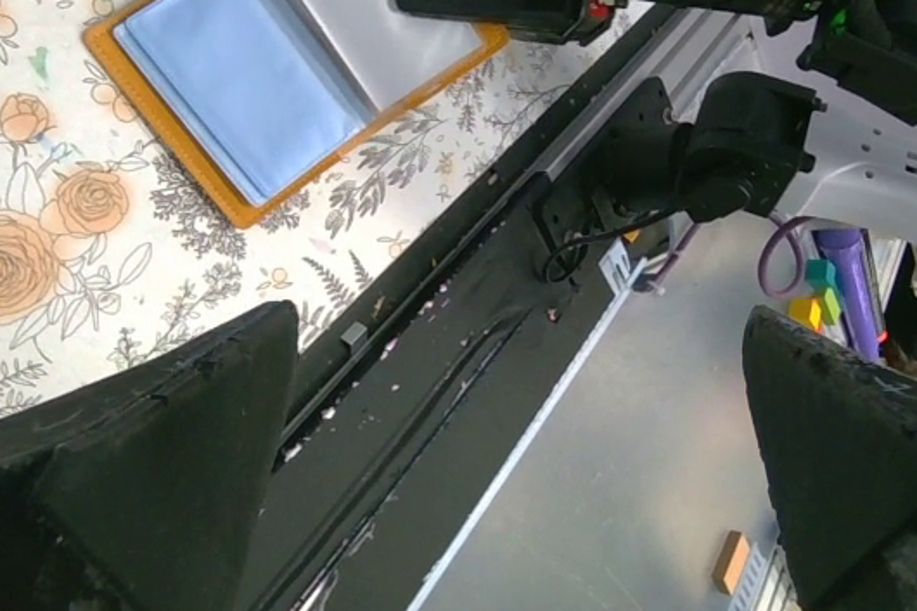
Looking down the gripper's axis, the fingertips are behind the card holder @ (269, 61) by 0.20 meters.
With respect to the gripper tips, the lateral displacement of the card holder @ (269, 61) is 0.12 meters left.
